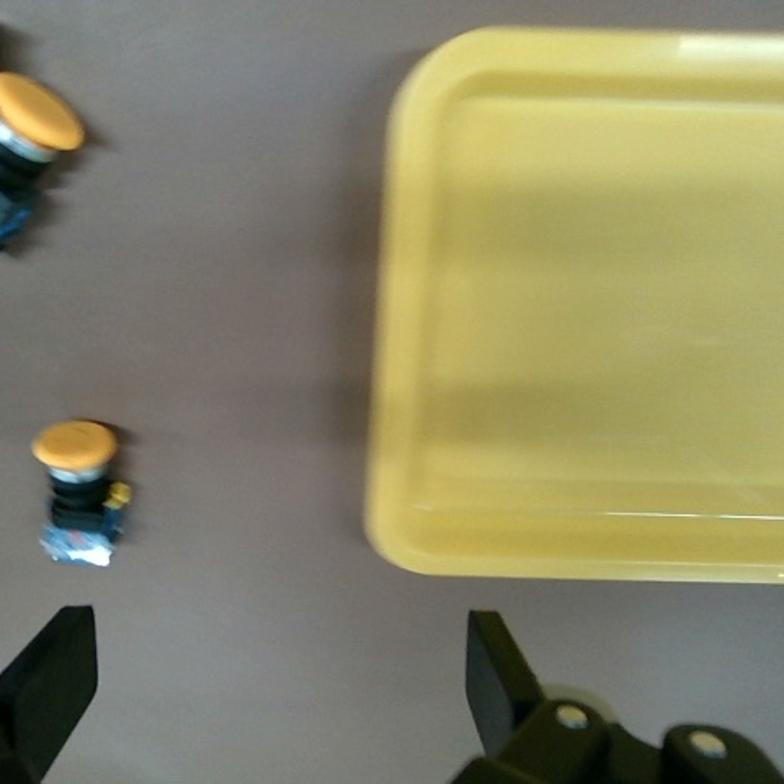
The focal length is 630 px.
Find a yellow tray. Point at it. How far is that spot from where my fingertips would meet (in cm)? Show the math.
Where the fingertips would meet: pixel (289, 624), depth ≈ 16.4 cm
Yellow tray: pixel (611, 368), depth ≈ 32.0 cm
Ahead = object depth - fingertip depth = 32.0 - 16.4 = 15.6 cm
Right of the fingertips ≈ 15.3 cm
Down from the fingertips ≈ -7.3 cm
Straight-line distance = √(ahead² + right² + down²) = √(15.6² + 15.3² + (-7.3)²) = 23.0 cm
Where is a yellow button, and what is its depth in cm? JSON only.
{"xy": [35, 113], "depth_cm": 24.7}
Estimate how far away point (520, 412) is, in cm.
33.1
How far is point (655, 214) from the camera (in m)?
0.29
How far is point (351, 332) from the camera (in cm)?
31.5
